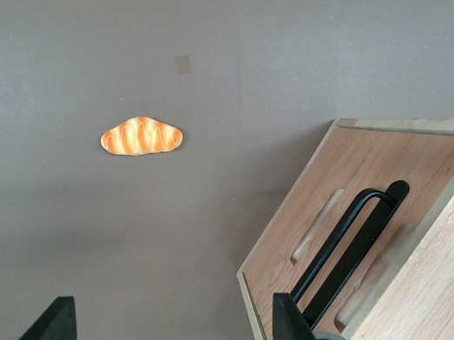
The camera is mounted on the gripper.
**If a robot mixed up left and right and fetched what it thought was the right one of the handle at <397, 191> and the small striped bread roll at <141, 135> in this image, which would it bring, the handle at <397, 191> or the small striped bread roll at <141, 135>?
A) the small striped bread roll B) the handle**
A

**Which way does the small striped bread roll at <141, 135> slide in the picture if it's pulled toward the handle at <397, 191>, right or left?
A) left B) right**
B

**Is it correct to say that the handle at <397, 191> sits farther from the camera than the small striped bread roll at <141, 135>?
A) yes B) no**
B

